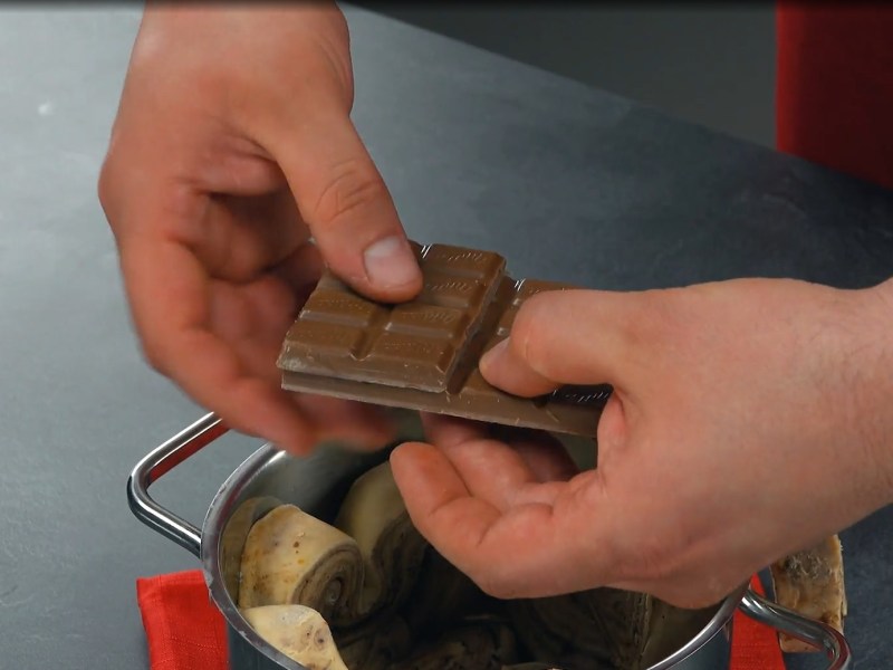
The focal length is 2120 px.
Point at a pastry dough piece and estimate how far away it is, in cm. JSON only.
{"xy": [382, 539], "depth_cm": 79.2}
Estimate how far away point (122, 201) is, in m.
0.840
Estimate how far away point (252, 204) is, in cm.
86.2
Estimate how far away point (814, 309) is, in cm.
69.6
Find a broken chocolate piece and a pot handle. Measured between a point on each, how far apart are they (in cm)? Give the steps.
Broken chocolate piece: at (428, 345), depth: about 74.5 cm
Pot handle: at (162, 468), depth: about 77.6 cm
Gap across the image: about 10.8 cm
Depth gap = 77.6 - 74.5 = 3.1 cm
Total distance = sqrt(gap across the image^2 + depth gap^2) = sqrt(10.8^2 + 3.1^2) = 11.2 cm
